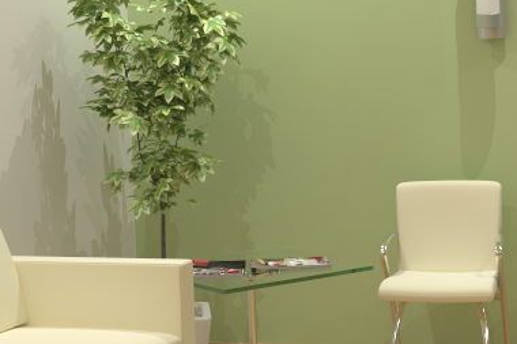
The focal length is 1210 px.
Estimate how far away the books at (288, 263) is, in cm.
503.6
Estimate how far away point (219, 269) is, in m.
4.94
